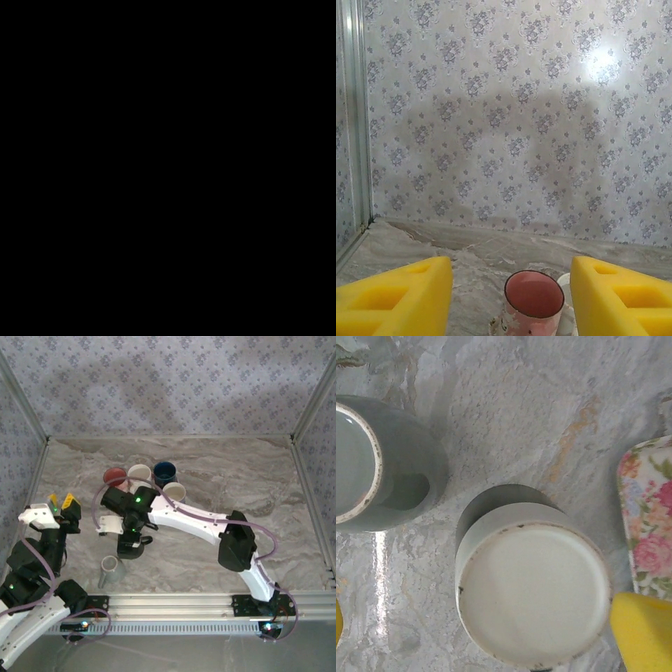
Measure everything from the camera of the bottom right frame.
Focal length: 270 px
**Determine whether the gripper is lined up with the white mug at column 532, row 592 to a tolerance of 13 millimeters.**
nope

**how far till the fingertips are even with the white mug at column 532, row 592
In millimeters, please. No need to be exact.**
To be level with the white mug at column 532, row 592, the gripper must still advance 20 millimeters.

